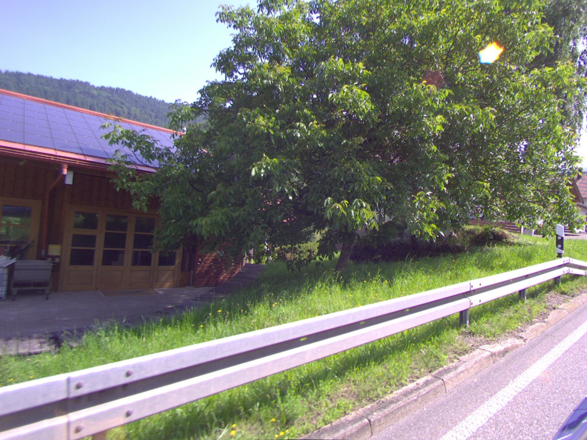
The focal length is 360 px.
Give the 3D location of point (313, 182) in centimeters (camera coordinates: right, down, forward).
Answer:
(42, -75, 757)

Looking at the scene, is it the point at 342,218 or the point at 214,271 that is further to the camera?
the point at 214,271

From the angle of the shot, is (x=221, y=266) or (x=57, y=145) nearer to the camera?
(x=57, y=145)

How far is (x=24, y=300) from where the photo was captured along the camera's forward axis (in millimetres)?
13839

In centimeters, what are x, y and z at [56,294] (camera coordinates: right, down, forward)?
(-967, 291, 1522)

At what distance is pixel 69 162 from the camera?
11987 millimetres

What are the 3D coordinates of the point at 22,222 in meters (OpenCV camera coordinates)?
(-10.76, 0.11, 14.82)

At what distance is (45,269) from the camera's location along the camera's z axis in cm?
1408

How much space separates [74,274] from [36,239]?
6.53ft

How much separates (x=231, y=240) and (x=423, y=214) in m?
5.03

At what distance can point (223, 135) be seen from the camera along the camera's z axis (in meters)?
8.76

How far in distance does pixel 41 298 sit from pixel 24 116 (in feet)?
24.1

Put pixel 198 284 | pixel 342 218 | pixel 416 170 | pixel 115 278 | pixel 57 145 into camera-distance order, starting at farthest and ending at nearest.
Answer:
1. pixel 198 284
2. pixel 115 278
3. pixel 57 145
4. pixel 416 170
5. pixel 342 218

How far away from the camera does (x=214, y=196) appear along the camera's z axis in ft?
26.7

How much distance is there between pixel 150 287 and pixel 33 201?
5.98m

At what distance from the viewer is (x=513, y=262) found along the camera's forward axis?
30.8ft

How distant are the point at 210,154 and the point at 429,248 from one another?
1052 cm

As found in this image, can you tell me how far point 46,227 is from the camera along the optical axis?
1514 cm

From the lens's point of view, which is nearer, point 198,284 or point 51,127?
point 51,127

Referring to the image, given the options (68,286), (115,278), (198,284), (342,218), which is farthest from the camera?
(198,284)

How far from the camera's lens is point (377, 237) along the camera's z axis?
8.74 m

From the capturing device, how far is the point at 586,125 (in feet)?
49.4

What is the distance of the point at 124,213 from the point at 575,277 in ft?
55.0
